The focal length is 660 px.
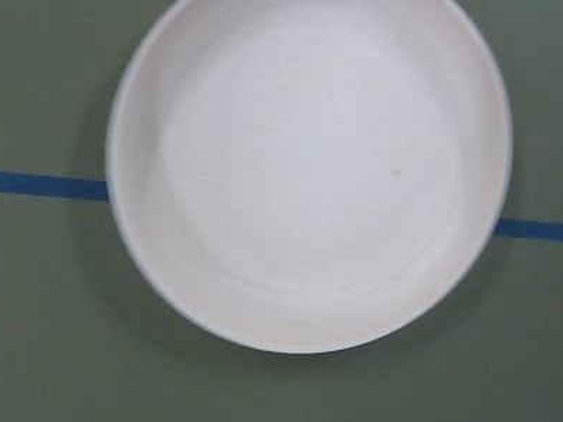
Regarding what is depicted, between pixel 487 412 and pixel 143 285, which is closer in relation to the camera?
pixel 143 285

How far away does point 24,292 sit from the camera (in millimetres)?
339

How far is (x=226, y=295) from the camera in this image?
337 mm

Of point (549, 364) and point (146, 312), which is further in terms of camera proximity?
point (549, 364)

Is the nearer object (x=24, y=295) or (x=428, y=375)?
(x=24, y=295)

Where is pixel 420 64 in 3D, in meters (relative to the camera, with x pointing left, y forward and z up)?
(-0.075, 0.349, 0.079)

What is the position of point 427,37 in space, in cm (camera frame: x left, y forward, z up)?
(-7.9, 34.8, 9.4)

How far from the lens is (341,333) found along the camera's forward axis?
0.34 meters

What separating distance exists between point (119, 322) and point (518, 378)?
0.725 feet

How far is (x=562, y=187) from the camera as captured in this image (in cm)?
36.7

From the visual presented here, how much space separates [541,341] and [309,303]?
13.8 cm

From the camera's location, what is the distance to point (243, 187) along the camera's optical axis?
1.110 feet

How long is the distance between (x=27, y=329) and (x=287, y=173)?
0.496 ft

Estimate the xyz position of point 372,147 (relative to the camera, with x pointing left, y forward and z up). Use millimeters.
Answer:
(-49, 349, 34)

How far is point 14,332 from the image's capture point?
33.9cm

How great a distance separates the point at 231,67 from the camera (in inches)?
13.13

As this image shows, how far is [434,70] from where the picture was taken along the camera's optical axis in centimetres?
35.0

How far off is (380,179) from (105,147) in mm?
143

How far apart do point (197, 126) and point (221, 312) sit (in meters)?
0.09

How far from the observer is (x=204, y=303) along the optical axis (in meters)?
0.33
